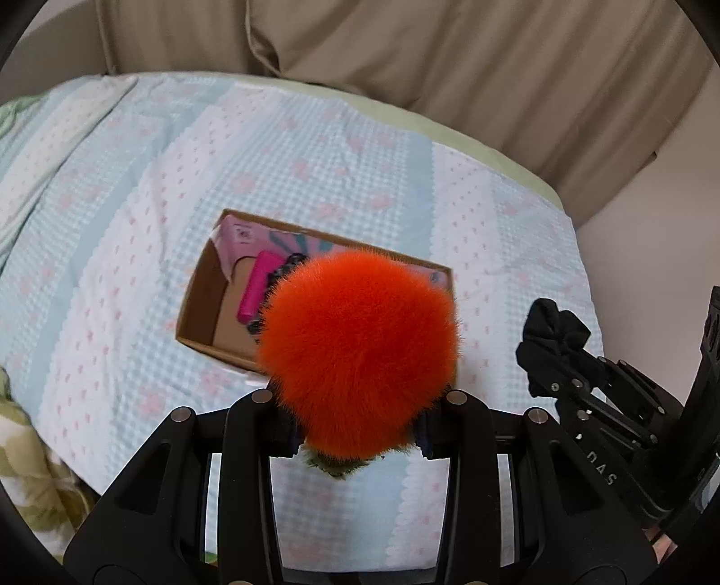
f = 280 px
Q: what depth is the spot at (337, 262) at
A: roughly 8.8 centimetres
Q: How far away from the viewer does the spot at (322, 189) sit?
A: roughly 49.1 centimetres
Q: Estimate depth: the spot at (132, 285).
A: roughly 32.4 centimetres
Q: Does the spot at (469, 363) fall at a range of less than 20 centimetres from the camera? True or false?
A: false
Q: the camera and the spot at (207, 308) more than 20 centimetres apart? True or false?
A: true
